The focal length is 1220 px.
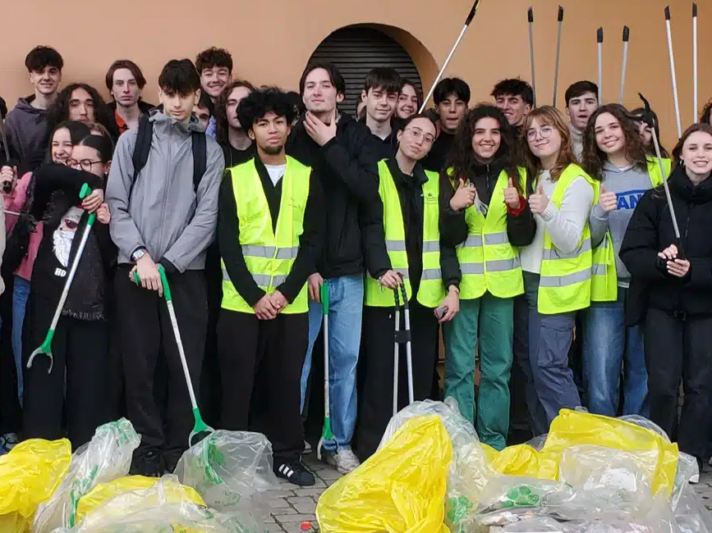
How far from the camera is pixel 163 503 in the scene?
4.31 metres

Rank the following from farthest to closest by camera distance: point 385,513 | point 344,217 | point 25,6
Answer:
point 25,6, point 344,217, point 385,513

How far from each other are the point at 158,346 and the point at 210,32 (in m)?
2.55

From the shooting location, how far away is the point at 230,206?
5862 mm

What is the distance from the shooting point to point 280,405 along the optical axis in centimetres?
604

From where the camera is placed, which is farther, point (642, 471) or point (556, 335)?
point (556, 335)

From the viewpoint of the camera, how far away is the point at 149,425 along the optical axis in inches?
235

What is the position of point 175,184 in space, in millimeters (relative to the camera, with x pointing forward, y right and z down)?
(5871, -872, -400)

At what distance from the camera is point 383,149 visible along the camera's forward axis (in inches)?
255

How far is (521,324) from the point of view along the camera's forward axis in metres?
6.68

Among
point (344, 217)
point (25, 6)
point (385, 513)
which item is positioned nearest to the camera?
point (385, 513)

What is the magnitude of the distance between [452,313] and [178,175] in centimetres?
161

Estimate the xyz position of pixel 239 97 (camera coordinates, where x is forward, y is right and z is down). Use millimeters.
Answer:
(6368, -608, -884)

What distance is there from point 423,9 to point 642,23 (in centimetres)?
165

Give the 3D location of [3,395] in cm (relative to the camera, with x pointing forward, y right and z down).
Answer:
(649, -191, 70)

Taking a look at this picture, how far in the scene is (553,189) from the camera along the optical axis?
637 cm

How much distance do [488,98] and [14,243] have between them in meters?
3.71

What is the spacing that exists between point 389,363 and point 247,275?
3.21ft

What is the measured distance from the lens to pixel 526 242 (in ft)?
21.1

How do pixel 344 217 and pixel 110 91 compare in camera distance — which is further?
pixel 110 91

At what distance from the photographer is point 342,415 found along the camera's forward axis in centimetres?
629

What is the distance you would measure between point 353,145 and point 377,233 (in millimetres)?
491
